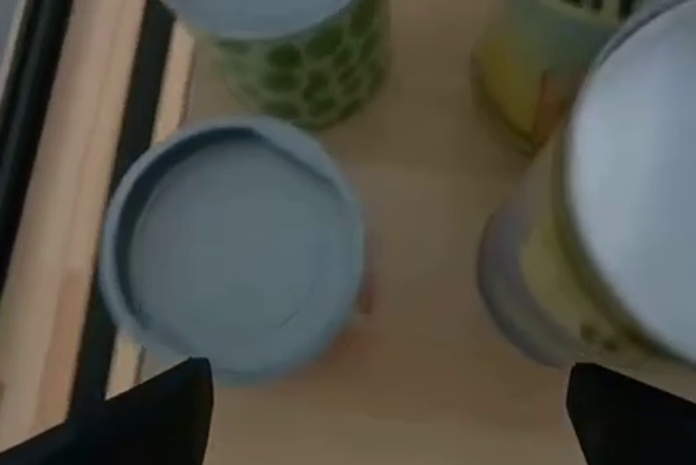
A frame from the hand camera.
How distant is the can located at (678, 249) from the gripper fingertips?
5.6 cm
